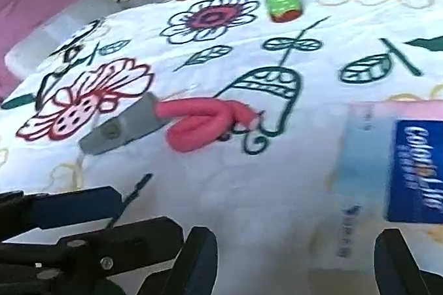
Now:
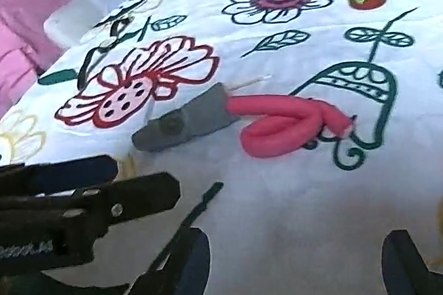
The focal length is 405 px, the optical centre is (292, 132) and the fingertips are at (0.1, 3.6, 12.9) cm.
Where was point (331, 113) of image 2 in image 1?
[241, 110]
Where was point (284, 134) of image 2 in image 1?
[201, 129]
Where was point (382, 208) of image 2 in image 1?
[281, 182]
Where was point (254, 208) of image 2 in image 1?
[176, 191]
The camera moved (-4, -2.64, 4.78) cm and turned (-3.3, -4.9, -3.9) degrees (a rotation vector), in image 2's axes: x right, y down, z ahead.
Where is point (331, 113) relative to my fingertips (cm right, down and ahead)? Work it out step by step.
Match in image 1: (241, 110)
Lens distortion: small
With the camera's turn undone = (241, 110) rotated by (3.3, 4.9, 3.9) degrees = (278, 85)
Shift in x = 278 - 331 = -53 px
Pixels from centre = 278 - 292 = -14 px
Depth = (focal length · move right - pixels from centre · move ahead) / shift = (405 · (-4) - (-14) · 4.78) / (-53) = (-1620 - (-66.92)) / (-53) = -1553.08 / (-53) = 29.3 cm
Right of the camera = (x - centre x) · depth / focal length = (331 - 292) · 29.3 / 405 = 2.8 cm
Down from the camera = (y - centre y) · depth / focal length = (113 - 132) · 29.3 / 405 = -1.4 cm
From the fingertips = (right, down, depth) - fingertips = (2.8, -1.4, 29.3) - (0.1, 3.6, 12.9) = (2.7, -5.0, 16.4) cm
Is that point where the fingertips would close? no
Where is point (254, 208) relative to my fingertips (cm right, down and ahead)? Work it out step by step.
Match in image 1: (176, 191)
Lens distortion: small
With the camera's turn undone = (176, 191) rotated by (3.3, 4.9, 3.9) degrees = (210, 160)
Shift in y = 160 - 208 = -48 px
Pixels from centre = 160 - 132 = 28 px
Depth = (focal length · move down - pixels from centre · move ahead) / shift = (405 · (-2.64) - 28 · 4.78) / (-48) = (-1069.2 - 133.84) / (-48) = -1203.04 / (-48) = 25.1 cm
Right of the camera = (x - centre x) · depth / focal length = (254 - 292) · 25.1 / 405 = -2.4 cm
Down from the camera = (y - centre y) · depth / focal length = (208 - 132) · 25.1 / 405 = 4.7 cm
From the fingertips = (right, down, depth) - fingertips = (-2.4, 4.7, 25.1) - (0.1, 3.6, 12.9) = (-2.5, 1.1, 12.2) cm
Is that point where the fingertips would close? no
